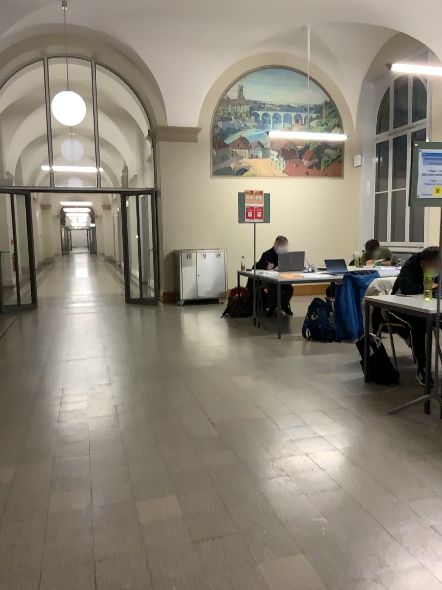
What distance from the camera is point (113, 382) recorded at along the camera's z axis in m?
4.19

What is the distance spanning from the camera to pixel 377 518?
2156 millimetres

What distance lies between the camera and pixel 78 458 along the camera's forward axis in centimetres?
279

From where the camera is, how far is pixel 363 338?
4.19 meters

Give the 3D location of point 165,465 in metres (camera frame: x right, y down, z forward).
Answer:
(-0.30, 0.96, 2.68)

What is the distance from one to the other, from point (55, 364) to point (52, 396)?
95 centimetres

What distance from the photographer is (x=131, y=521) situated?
7.14 feet

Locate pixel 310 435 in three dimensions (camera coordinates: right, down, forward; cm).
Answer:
(56, 91, 305)

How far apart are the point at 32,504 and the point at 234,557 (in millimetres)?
1036

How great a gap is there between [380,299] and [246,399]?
1300mm

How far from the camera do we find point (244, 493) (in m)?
2.38

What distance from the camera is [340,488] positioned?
7.91 ft

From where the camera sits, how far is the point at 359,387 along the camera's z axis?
3.94 m

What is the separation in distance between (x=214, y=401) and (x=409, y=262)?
203 cm

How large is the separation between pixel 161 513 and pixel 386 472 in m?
1.19

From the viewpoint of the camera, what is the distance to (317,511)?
222 cm

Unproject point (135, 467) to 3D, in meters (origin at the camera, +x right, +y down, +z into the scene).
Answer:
(-0.46, 0.97, 2.66)
